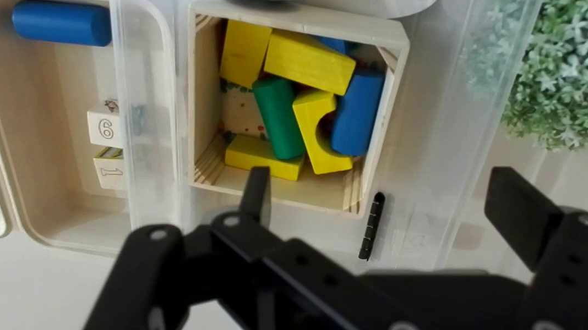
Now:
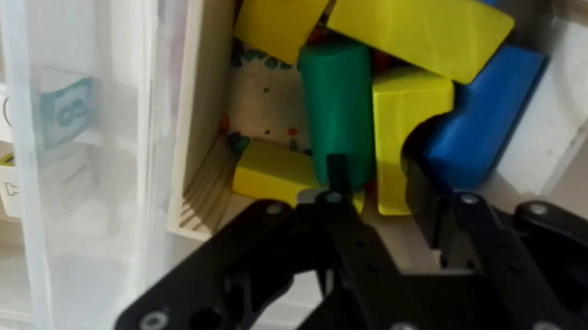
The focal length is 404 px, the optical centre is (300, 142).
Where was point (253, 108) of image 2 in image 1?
[236, 115]
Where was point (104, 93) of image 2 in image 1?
[151, 112]
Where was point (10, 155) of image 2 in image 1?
[102, 152]
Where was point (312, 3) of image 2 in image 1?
[256, 58]
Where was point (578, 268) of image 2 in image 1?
on the gripper
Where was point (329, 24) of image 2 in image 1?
[264, 69]
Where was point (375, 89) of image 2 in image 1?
[294, 103]
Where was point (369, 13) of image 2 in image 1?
[284, 63]
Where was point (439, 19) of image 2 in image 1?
[319, 64]
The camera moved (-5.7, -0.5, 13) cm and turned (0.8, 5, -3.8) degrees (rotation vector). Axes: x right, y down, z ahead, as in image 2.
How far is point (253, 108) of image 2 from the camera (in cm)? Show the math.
Match in image 1: (236, 115)
Lens distortion: small
Without the rotation = (236, 115) rotated by (-0.8, -5, 3.8) degrees = (201, 115)
Parallax in x = 201 − 253 = -52 px
Pixels from centre = 201 − 300 = -99 px
Depth = (focal length × move right − pixels from centre × move ahead) / parallax = (404 × (-5.7) − (-99) × 13) / (-52) = (-2302.8 − (-1287)) / (-52) = -1015.8 / (-52) = 19.5 cm
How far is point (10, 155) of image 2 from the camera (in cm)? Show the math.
Match in image 1: (102, 152)
Lens distortion: small
Without the rotation = (102, 152) rotated by (-0.8, -5, 3.8) degrees = (56, 143)
Parallax in x = 56 − 10 = 46 px
Pixels from centre = 56 − 300 = -244 px
Depth = (focal length × move right − pixels from centre × move ahead) / parallax = (404 × (-5.7) − (-244) × 13) / 46 = (-2302.8 − (-3172)) / 46 = 869.2 / 46 = 18.9 cm
